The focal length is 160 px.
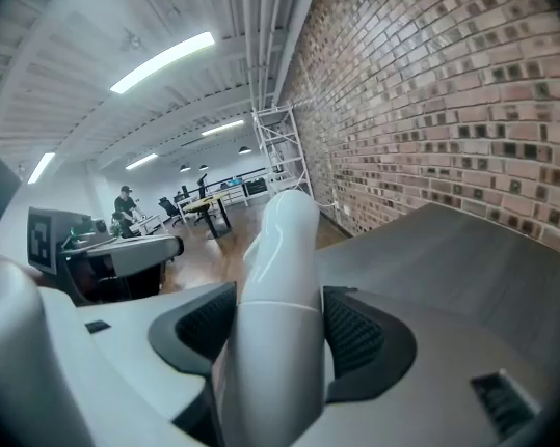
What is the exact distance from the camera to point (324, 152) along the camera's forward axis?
5.565ft

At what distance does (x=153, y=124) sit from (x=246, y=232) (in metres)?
3.65

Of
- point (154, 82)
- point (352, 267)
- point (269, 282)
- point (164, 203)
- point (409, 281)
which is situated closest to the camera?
point (269, 282)

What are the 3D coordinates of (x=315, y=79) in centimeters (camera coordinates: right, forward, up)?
(36.4, 117.2, 143.9)

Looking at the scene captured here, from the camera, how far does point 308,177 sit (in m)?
2.61

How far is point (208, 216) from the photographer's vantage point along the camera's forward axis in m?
2.88

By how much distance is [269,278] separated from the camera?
8.8 cm

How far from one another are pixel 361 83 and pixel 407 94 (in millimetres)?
386

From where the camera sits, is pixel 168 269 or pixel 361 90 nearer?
pixel 361 90

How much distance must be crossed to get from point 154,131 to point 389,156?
479.3 cm

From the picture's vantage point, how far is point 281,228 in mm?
109

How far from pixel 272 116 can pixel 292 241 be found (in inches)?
115.81

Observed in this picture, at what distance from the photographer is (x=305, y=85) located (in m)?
1.41

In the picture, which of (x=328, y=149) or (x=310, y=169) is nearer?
(x=328, y=149)

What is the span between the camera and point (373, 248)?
0.44 meters

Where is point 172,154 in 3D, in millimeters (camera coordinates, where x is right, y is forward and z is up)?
(-3476, 4150, 2182)

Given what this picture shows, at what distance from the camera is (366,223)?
52.58 inches

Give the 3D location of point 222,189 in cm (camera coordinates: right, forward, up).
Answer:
(-172.1, 445.0, 101.2)

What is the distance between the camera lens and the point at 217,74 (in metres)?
2.03

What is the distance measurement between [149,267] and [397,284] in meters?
0.45

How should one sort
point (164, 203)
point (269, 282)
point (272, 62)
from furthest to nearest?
point (164, 203) > point (272, 62) > point (269, 282)

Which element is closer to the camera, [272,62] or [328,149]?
[328,149]

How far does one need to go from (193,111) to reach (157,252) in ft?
13.96
